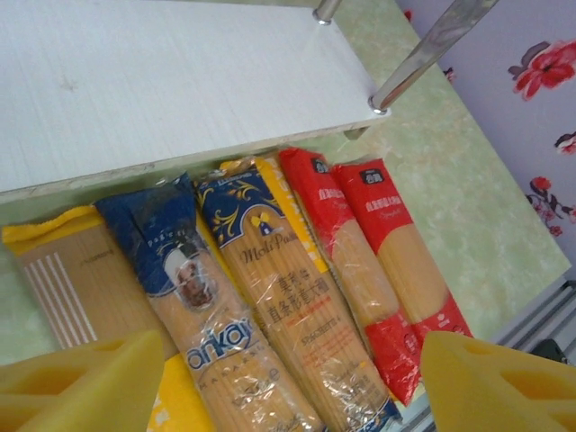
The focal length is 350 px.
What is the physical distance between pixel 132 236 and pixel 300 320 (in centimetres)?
16.0

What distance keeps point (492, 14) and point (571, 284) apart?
52.3cm

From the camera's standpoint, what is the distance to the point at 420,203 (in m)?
0.529

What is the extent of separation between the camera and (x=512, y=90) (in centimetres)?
66.9

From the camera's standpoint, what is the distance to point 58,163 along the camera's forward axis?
271mm

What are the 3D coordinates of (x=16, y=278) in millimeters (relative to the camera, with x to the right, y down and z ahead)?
(-220, 51, 283)

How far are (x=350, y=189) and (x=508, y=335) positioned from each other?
318 mm

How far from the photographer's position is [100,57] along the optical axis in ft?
1.072

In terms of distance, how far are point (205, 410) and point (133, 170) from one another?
0.671ft

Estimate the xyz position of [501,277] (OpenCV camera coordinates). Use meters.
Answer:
(0.326, 0.094, 0.534)

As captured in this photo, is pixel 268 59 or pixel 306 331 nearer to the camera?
pixel 306 331

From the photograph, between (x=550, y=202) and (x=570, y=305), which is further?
(x=550, y=202)

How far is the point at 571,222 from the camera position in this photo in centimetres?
64.5

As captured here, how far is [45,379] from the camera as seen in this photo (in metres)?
0.069

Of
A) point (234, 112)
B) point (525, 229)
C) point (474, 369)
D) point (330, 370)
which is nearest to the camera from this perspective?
point (474, 369)

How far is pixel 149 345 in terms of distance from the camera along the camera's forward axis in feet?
0.283

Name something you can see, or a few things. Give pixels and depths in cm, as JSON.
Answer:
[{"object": "thin metal leg", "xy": [432, 45], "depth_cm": 38.4}]

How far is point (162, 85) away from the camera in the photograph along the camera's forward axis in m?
0.342
